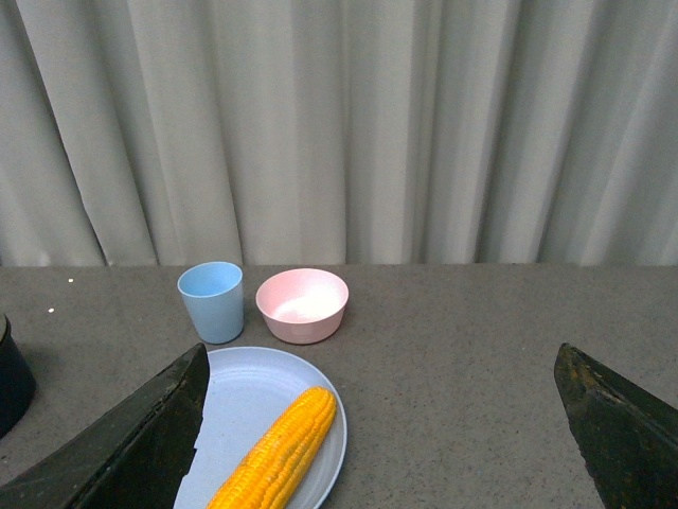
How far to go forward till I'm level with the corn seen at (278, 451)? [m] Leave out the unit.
0.146
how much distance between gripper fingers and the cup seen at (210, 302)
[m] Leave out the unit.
0.431
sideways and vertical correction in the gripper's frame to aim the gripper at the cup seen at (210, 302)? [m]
left by 0.162 / down by 0.225
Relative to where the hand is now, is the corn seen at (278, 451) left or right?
left
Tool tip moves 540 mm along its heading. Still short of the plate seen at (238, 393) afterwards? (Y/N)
N
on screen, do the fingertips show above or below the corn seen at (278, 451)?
above
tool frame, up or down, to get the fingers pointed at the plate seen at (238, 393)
down
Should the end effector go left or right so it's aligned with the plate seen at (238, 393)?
left
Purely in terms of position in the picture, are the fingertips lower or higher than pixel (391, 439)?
higher
